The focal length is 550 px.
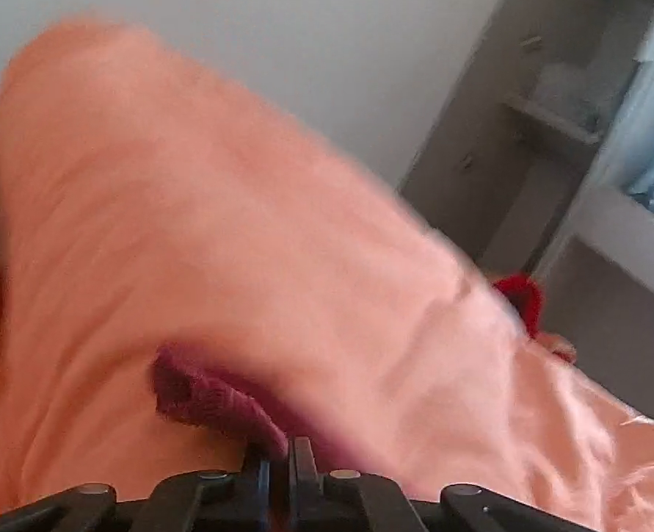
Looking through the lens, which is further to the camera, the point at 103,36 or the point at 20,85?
the point at 103,36

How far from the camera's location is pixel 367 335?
454mm

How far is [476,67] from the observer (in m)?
1.880

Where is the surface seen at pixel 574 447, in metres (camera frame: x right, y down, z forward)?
(0.272, 0.189, 0.535)

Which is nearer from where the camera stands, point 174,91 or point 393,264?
point 174,91

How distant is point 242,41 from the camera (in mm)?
1353

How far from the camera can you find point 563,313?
6.892 feet

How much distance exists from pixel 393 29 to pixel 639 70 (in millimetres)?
789

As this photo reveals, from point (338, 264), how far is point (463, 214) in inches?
73.55

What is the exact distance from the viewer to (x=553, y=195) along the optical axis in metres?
2.320

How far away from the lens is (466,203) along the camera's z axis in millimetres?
2249

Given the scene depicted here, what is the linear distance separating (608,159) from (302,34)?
104.2 centimetres

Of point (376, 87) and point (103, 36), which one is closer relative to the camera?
point (103, 36)

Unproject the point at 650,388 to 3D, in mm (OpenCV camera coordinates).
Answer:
(1346, 464, 1960)

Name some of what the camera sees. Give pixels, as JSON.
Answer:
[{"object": "dark red garment", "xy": [211, 392]}]

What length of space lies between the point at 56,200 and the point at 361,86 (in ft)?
4.794

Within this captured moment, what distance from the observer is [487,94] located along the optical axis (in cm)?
198.5

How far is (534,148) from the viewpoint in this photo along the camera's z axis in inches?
91.67
